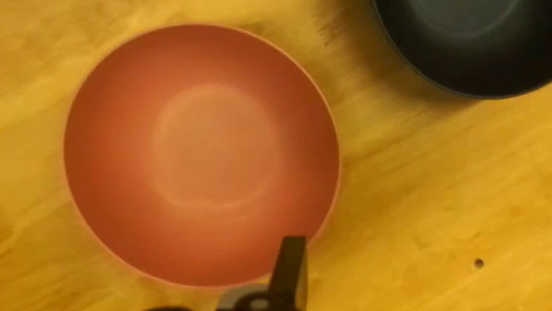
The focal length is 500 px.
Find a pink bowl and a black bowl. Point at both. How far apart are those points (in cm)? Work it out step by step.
Pink bowl: at (203, 147), depth ≈ 37.5 cm
Black bowl: at (497, 14), depth ≈ 37.6 cm
Offset in the image plane ≈ 24.0 cm
Depth offset = 37.6 - 37.5 = 0.1 cm
Distance = sqrt(offset in the image plane^2 + depth offset^2) = sqrt(24.0^2 + 0.1^2) = 24.0 cm
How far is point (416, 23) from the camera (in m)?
0.366
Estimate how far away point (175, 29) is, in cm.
29.8
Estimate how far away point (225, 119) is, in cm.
37.2
